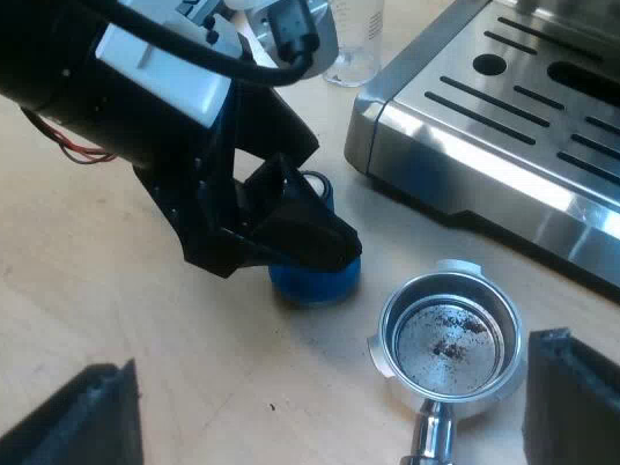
### I want to know how far the surface at column 124, row 353 is from the camera. Give it in inches.
14.6 inches.

### Point to a metal holder.
column 449, row 342

### How far apart are the blue tamper at pixel column 312, row 281 and the surface at column 385, row 191 in real space, point to point (inches)?
3.7 inches.

### Check whether the distance from the camera to the surface at column 415, row 123 exceeds 8.8 inches. Yes or no?
Yes.

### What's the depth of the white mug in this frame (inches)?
Not in this picture.

